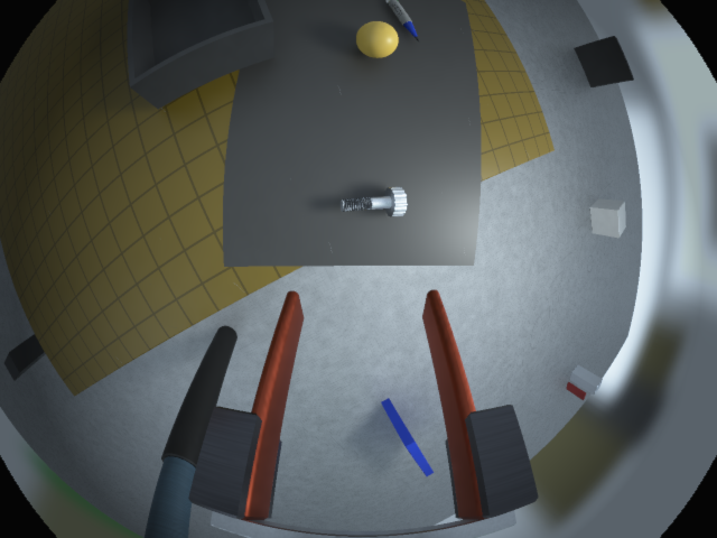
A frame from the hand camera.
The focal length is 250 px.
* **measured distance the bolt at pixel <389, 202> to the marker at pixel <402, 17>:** 32.0 cm.
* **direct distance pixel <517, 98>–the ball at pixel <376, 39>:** 32.2 cm.
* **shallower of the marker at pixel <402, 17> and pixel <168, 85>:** Pixel <168, 85>.
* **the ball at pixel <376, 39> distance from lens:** 22.3 cm.
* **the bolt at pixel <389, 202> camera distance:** 29.9 cm.
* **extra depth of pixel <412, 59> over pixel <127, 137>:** 8.1 cm.
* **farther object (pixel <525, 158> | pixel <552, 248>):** Pixel <552, 248>.
